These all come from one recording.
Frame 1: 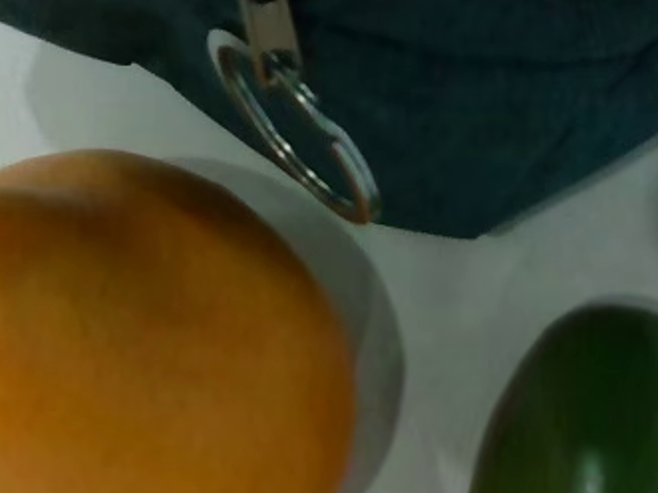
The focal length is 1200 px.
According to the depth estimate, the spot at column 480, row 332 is twenty-three centimetres from the camera.
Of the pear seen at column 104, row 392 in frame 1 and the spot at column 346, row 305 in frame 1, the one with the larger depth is the spot at column 346, row 305 in frame 1.
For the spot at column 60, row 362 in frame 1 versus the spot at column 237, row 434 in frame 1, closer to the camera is the spot at column 60, row 362 in frame 1.
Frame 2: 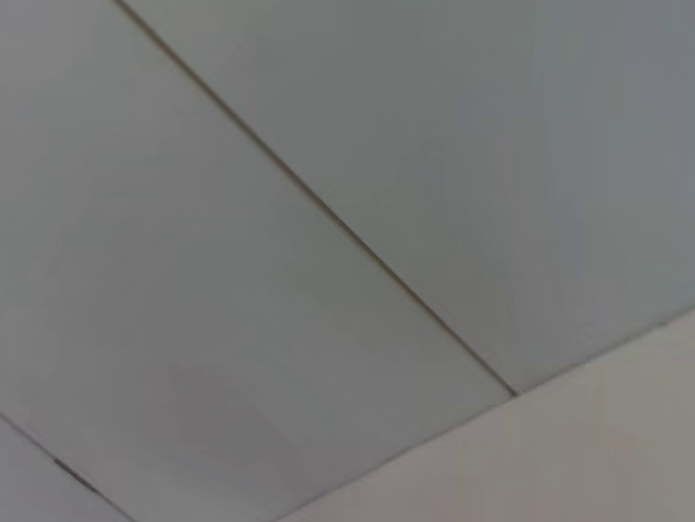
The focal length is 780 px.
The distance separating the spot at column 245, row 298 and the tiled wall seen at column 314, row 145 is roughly twelve centimetres.
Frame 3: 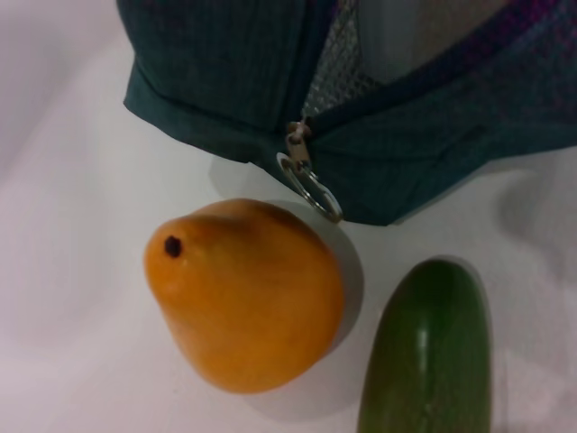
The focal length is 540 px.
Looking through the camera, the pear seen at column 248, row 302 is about nineteen centimetres away.
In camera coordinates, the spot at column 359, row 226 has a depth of twenty-six centimetres.
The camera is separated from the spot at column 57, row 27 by thirty-one centimetres.
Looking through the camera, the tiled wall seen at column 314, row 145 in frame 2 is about thirty-eight centimetres away.
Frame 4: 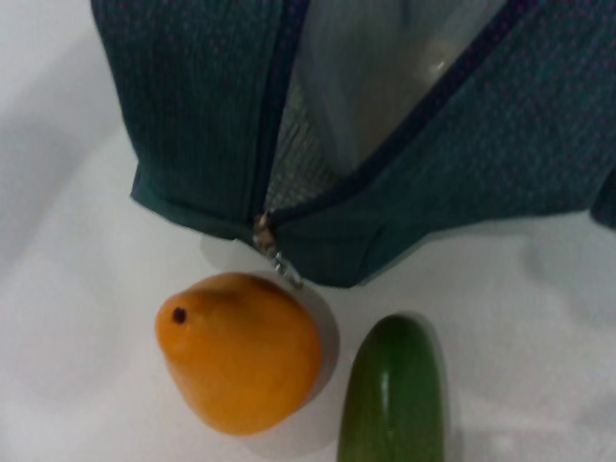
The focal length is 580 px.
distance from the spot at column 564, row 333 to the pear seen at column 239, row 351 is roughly seventeen centimetres
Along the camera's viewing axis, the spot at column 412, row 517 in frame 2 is forty-five centimetres out.
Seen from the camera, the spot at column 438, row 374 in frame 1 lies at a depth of twenty-three centimetres.
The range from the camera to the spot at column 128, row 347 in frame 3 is twenty-six centimetres.
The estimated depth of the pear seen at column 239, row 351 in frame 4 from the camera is twenty-five centimetres.
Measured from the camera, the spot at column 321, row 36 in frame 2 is thirty-five centimetres away.
